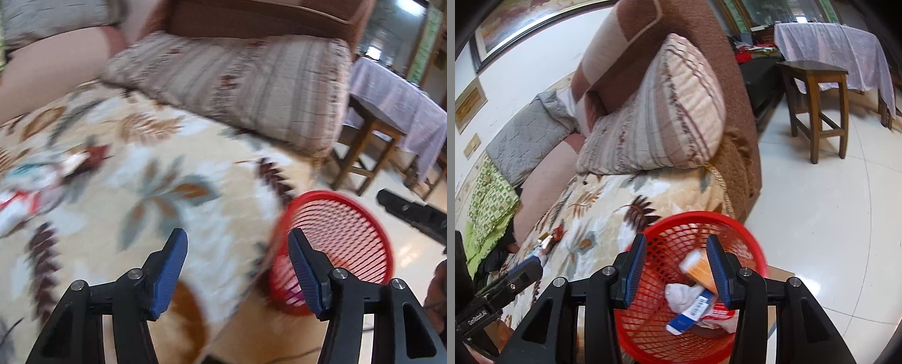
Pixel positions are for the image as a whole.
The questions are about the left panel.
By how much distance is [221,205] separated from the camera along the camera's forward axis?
0.962 ft

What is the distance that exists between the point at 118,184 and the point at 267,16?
0.613 m

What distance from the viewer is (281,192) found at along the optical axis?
0.344 m

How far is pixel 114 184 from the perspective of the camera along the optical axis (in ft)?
0.932

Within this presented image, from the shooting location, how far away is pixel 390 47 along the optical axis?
186.0cm

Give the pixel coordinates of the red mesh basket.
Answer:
[342, 221]

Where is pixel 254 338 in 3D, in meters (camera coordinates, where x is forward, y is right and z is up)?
(0.295, 0.049, -0.280)

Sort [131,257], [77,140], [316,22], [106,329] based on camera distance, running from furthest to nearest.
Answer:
[316,22] → [77,140] → [131,257] → [106,329]

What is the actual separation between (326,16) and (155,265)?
0.607 meters

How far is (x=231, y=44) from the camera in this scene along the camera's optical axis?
570mm

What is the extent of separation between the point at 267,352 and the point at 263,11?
843mm

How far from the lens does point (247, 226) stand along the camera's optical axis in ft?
0.927

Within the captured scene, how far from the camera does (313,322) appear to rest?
325 mm

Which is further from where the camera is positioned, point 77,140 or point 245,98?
point 245,98

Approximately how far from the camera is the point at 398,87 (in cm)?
103.4

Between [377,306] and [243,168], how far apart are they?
0.313 m

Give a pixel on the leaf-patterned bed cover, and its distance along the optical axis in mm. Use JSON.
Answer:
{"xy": [158, 170], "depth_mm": 322}

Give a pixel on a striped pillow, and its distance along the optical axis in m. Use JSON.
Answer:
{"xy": [239, 87], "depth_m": 0.451}

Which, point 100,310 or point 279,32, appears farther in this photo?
point 279,32

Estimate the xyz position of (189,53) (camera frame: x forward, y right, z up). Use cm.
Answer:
(56.3, -11.4, 40.0)
